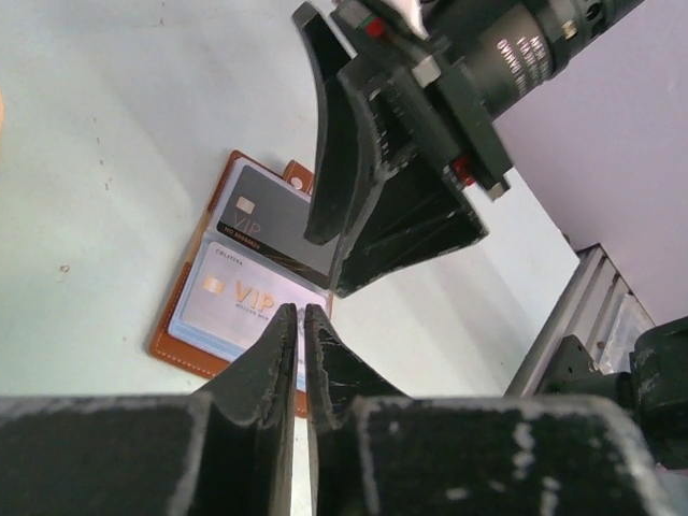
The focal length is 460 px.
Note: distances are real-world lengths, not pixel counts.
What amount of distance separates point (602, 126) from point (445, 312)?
1.218ft

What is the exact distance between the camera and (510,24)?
173mm

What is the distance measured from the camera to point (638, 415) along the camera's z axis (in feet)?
1.146

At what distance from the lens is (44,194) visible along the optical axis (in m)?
0.234

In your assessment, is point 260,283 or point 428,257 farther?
point 260,283

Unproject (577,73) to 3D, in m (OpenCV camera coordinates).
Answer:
(0.284, -0.226, 0.587)

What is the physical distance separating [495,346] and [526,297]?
9.5cm

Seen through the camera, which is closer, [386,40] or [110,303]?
[386,40]

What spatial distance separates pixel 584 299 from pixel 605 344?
55mm

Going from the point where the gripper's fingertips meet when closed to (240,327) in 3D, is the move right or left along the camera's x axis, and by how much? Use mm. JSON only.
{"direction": "left", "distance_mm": 46}

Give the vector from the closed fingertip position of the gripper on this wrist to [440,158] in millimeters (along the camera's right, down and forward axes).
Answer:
(50, -56, 30)

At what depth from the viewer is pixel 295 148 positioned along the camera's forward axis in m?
0.368

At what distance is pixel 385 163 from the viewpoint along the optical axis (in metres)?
0.177

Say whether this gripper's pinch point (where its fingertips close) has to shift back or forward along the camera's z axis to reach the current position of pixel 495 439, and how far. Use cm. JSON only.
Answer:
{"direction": "back", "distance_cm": 11.6}

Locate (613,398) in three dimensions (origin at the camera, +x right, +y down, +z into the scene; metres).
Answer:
(0.208, 0.109, 0.374)

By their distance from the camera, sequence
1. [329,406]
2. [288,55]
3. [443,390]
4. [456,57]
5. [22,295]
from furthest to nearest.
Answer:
[288,55] > [443,390] > [22,295] > [456,57] > [329,406]

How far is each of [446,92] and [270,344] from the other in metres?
0.111

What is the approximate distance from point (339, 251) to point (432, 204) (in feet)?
0.156

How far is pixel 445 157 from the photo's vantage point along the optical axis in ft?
0.586

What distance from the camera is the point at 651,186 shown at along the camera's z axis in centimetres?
59.6

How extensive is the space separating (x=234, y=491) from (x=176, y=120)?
0.303 meters

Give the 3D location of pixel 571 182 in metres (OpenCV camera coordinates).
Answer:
(0.303, -0.102, 0.644)

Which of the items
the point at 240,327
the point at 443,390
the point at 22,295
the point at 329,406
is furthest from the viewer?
the point at 443,390

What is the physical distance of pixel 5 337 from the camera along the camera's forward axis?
19.7 centimetres

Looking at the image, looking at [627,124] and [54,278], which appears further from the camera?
[627,124]

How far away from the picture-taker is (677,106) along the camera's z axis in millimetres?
550

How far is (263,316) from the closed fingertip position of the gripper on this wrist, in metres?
0.131
